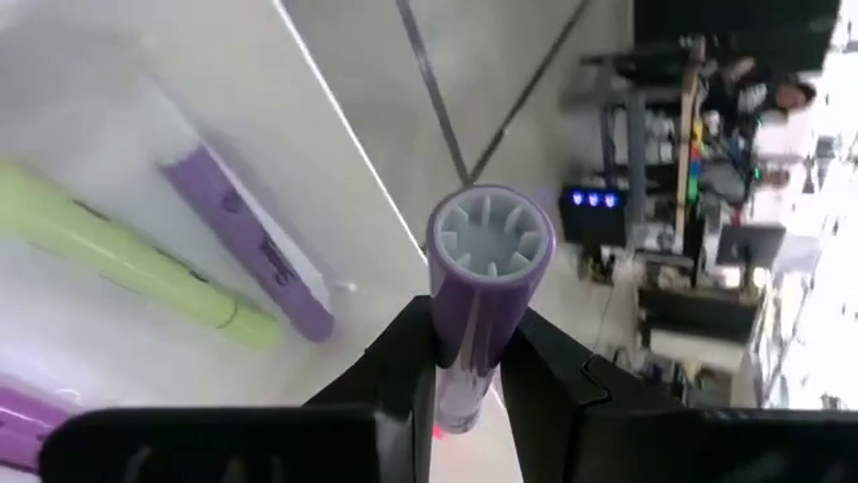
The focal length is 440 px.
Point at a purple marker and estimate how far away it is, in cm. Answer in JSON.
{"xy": [197, 179], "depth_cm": 16.3}
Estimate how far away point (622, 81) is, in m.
2.948
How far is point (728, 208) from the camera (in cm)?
302.5
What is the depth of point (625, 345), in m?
5.049
